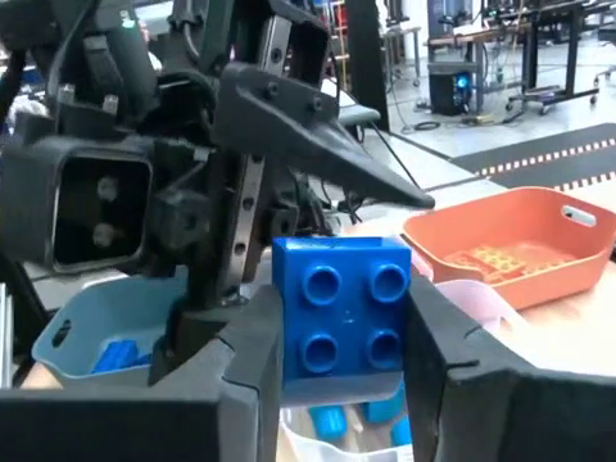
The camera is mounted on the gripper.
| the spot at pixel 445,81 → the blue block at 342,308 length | 5.018 metres |
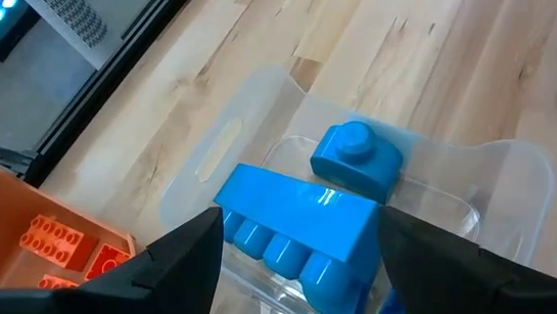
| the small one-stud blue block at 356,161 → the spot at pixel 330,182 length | 0.051 metres |
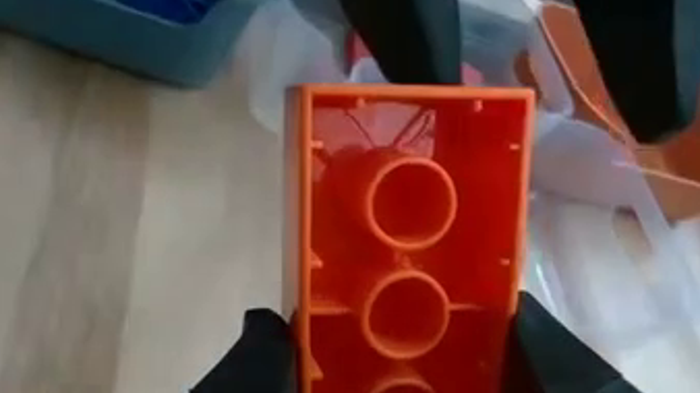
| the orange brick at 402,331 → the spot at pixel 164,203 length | 0.272 metres |
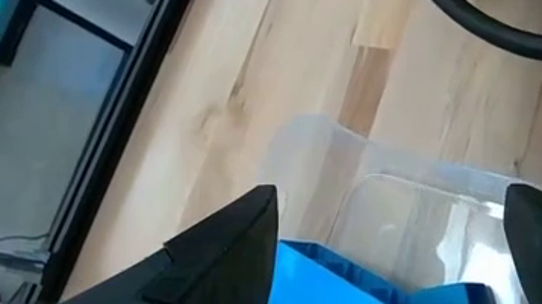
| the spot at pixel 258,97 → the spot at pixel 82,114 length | 1.824 metres |
